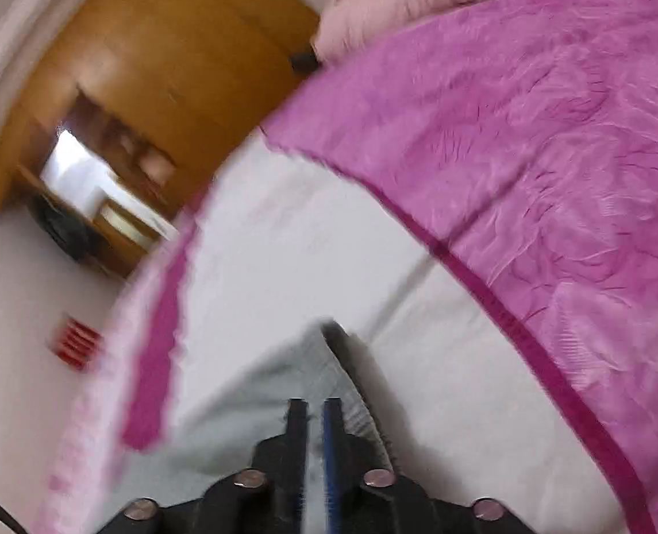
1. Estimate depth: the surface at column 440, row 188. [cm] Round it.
21 centimetres.
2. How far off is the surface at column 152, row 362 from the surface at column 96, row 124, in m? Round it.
Best guess: 3.20 metres.
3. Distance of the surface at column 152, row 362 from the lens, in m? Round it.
The depth is 0.48 metres.
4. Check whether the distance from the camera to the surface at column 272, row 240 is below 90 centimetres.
Yes
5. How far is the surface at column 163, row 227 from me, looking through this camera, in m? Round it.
The depth is 3.13 metres.
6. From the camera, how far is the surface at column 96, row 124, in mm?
The camera is 2590 millimetres from the surface at column 96, row 124.
